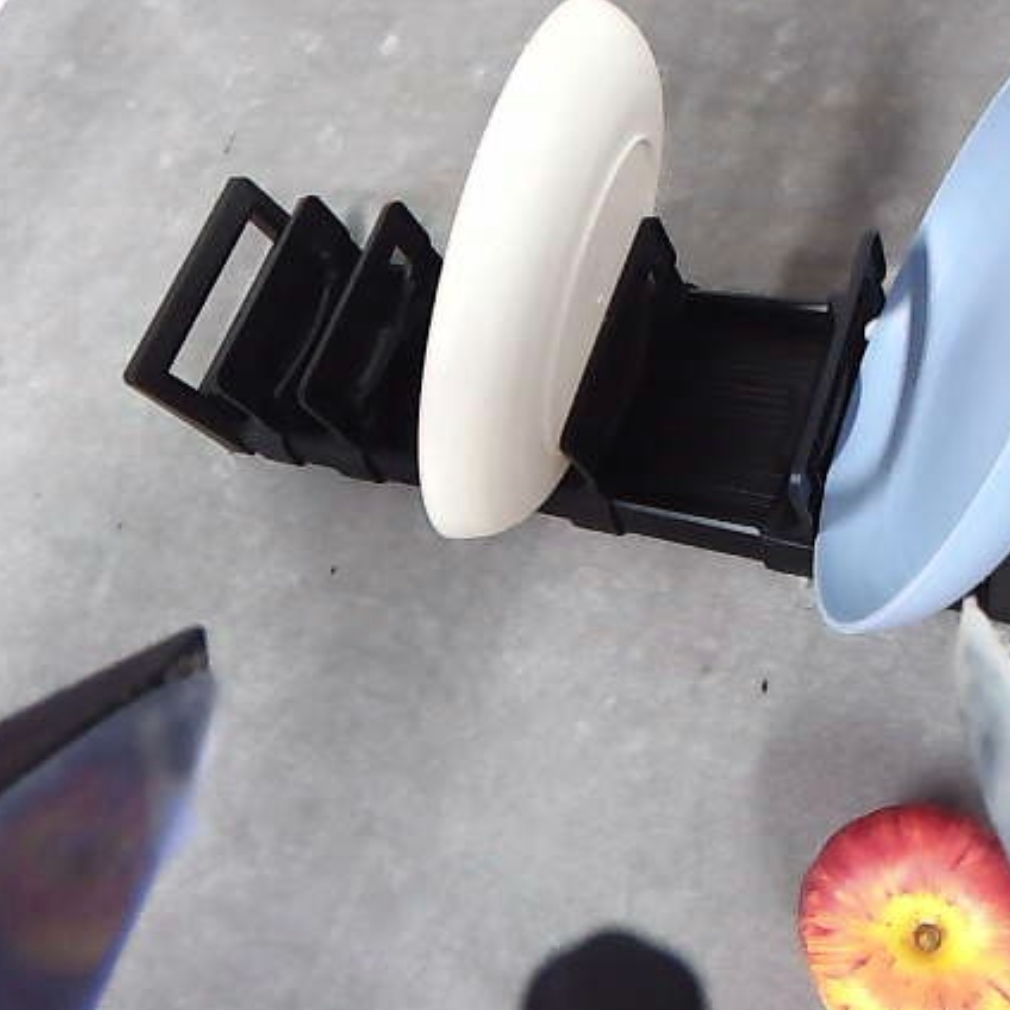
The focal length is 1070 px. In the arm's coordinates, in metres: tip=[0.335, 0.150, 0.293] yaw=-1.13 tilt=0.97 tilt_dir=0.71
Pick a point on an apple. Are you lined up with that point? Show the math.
Apple: at (925, 920)
Where the gripper would land if lowered straight down: (852, 917)
Offset right in the image ≈ 0.019 m
Offset up in the image ≈ -0.001 m
Image right, in the arm's axes = (cos(yaw), sin(yaw)) = (cos(-1.13), sin(-1.13)) = (0.427, -0.904)
Image up, in the arm's axes = (-sin(yaw), cos(yaw)) = (0.904, 0.427)
Move = offset right * image right + offset up * image up = 0.019 * (0.427, -0.904) + (-0.001) * (0.904, 0.427) = (0.007, -0.018) m
New position = tip + move = (0.335, 0.150) + (0.007, -0.018) = (0.342, 0.132) m
Distance to move = sqrt(0.007^2 + (-0.018)^2) = 0.019 m
Lined up (within 0.02 m)? 0.019 < 0.02, so yes
